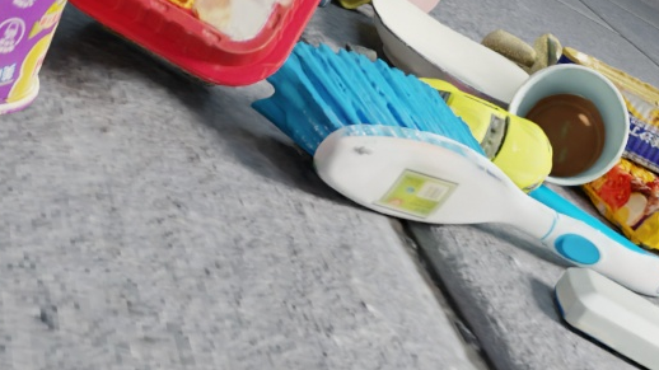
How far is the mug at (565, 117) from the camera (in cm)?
80.3
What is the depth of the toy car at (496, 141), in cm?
71.8
